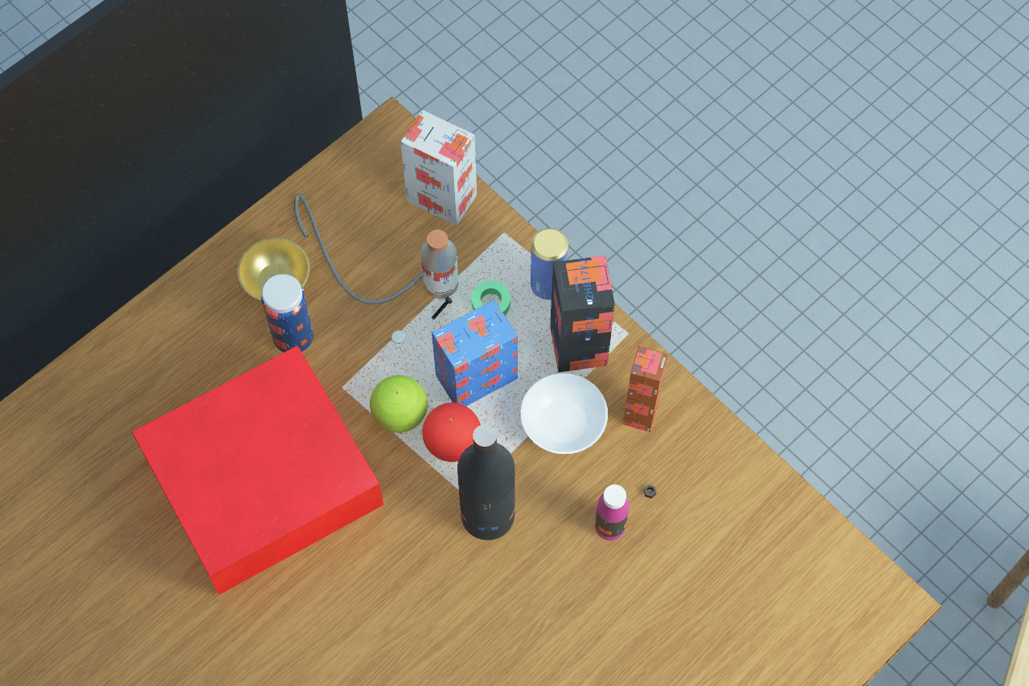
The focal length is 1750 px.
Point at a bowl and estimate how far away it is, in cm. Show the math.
Position in the image: (563, 414)
Edges: (521, 413), (607, 413)
Size in the image = 607 − 521 = 86 px
Actual size ≈ 12.3 cm
Depth = focal length × actual size / size in the image = 1750 × 12.3 / 86 = 250.3 cm
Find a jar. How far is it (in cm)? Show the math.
Position in the image: (287, 312)
Edges: (266, 318), (307, 308)
Size in the image = √((307 − 266)² + (318 − 308)²) = 42 px
Actual size ≈ 5.8 cm
Depth = focal length × actual size / size in the image = 1750 × 5.8 / 42 = 241.7 cm
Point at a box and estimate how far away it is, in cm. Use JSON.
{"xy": [644, 388], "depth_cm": 239.2}
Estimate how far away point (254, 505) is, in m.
2.382
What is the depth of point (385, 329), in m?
2.592
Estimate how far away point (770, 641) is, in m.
2.395
